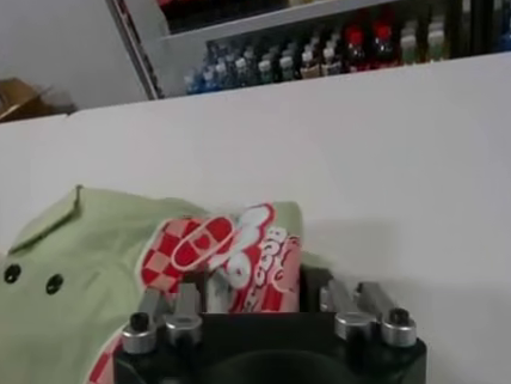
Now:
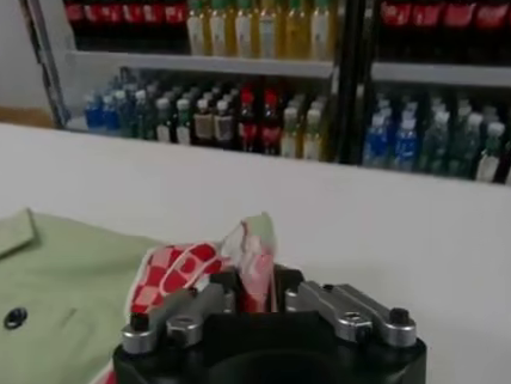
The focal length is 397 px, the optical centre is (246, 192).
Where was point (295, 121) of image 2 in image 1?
[414, 49]
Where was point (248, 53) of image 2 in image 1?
out of view
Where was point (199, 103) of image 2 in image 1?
[304, 56]
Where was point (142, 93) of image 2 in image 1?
[242, 61]
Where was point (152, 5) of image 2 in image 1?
out of view
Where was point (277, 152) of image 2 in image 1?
hidden
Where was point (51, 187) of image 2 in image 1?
[263, 132]
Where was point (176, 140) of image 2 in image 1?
hidden
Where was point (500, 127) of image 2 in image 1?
out of view
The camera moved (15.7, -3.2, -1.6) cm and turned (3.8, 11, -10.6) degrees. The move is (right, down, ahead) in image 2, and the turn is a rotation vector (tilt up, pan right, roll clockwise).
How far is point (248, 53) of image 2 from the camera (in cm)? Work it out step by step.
Match in image 1: out of view, so can't triangulate
Estimated depth ~ 114.1 cm
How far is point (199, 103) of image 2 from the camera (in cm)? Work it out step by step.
Match in image 1: (304, 56)
Lens distortion: small
With the camera's turn undone = (304, 56) rotated by (-3.8, -11, 10.6) degrees = (248, 92)
Shift in x = 248 - 199 = 49 px
Pixels from centre = 248 - 246 = 2 px
Depth = (focal length * move right - pixels from centre * move ahead) / shift = (397 * 15.7 - 2 * (-1.6)) / 49 = (6232.9 - (-3.2)) / 49 = 6236.1 / 49 = 127.3 cm
